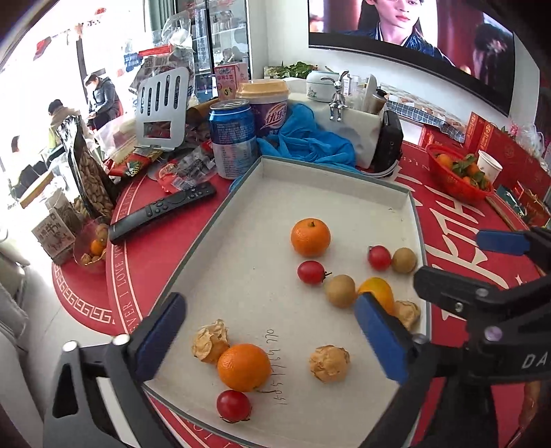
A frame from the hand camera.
Comparing the spot at pixel (125, 245) with the spot at pixel (384, 379), the nearer to the camera is the spot at pixel (384, 379).
The scene depth at the spot at pixel (297, 328) is 15.6 centimeters.
From the spot at pixel (397, 345) to the spot at pixel (384, 379) it is 10.1 centimeters.
